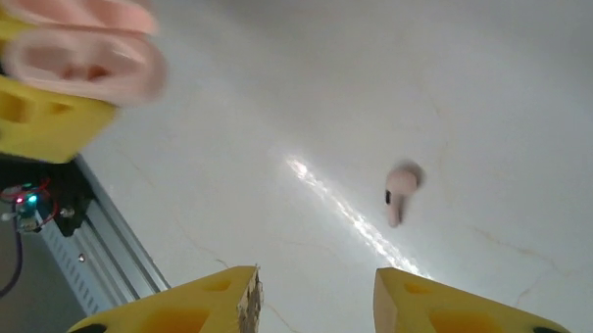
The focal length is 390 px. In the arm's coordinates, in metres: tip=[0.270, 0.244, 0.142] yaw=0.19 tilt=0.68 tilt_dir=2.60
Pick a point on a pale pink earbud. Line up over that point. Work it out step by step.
Pale pink earbud: pixel (402, 183)
Spot straight below the gripper: (441, 205)
Gap right in the picture: about -0.020 m
Gap up in the picture: about 0.011 m
Picture right, in the arm's axes = (cos(yaw), sin(yaw)) = (cos(0.19), sin(0.19)) = (0.982, 0.189)
Picture up, in the arm's axes = (-sin(yaw), cos(yaw)) = (-0.189, 0.982)
Move = gap right * picture right + gap up * picture up = -0.020 * (0.982, 0.189) + 0.011 * (-0.189, 0.982) = (-0.022, 0.007) m
New position = tip + move = (0.270, 0.244) + (-0.022, 0.007) = (0.248, 0.251) m
Distance to move = sqrt((-0.022)^2 + 0.007^2) = 0.023 m
Lined up to begin with (within 0.02 m)? 0.023 >= 0.02, so no
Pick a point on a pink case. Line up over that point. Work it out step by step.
Pink case: pixel (88, 49)
Spot straight below the gripper: (441, 205)
Gap right in the picture: about -0.085 m
Gap up in the picture: about 0.065 m
Picture right, in the arm's axes = (cos(yaw), sin(yaw)) = (cos(0.19), sin(0.19)) = (0.982, 0.189)
Picture up, in the arm's axes = (-sin(yaw), cos(yaw)) = (-0.189, 0.982)
Move = gap right * picture right + gap up * picture up = -0.085 * (0.982, 0.189) + 0.065 * (-0.189, 0.982) = (-0.096, 0.048) m
New position = tip + move = (0.270, 0.244) + (-0.096, 0.048) = (0.174, 0.292) m
Distance to move = sqrt((-0.096)^2 + 0.048^2) = 0.107 m
Lined up to begin with (within 0.02 m)? 0.107 >= 0.02, so no
